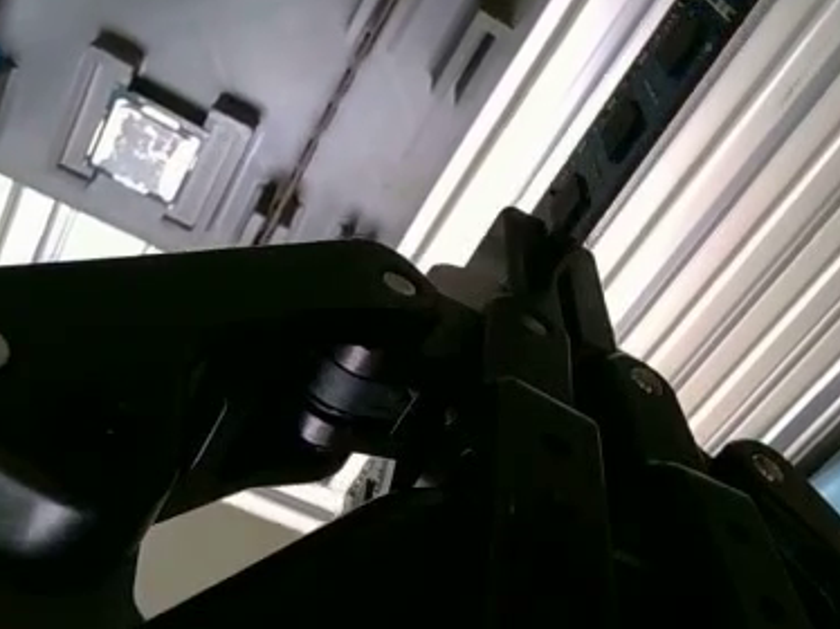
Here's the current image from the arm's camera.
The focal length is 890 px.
Query: How far into the scene is the square silver processor at (144, 149), counting from the camera in cm?
Result: 33.5
Query: Is the square silver processor at (144, 149) small enough across to fit a 2 centimeters opening?
Result: Nope
